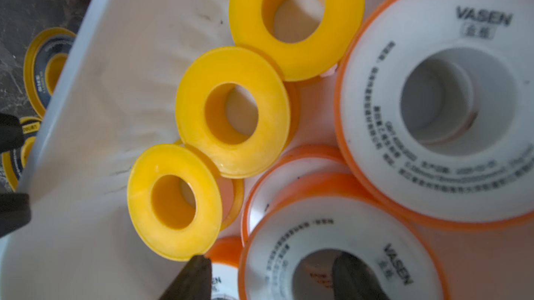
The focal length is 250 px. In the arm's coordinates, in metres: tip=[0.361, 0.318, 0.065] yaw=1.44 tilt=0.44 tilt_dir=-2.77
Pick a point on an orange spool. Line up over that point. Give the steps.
Orange spool: pixel (302, 238)
Going straight down, the gripper lands at: (273, 266)
Error right in the image ≈ 0.011 m
Error up in the image ≈ 0.011 m
Image right, in the arm's axes = (cos(yaw), sin(yaw)) = (cos(1.44), sin(1.44)) = (0.130, 0.991)
Image up, in the arm's axes = (-sin(yaw), cos(yaw)) = (-0.991, 0.130)
Move = error right * image right + error up * image up = 0.011 * (0.130, 0.991) + 0.011 * (-0.991, 0.130) = (-0.009, 0.012) m
New position = tip + move = (0.361, 0.318) + (-0.009, 0.012) = (0.352, 0.330) m
Length of the move = sqrt((-0.009)^2 + 0.012^2) = 0.015 m
Lined up already (within 0.02 m)? 0.015 < 0.02, so yes
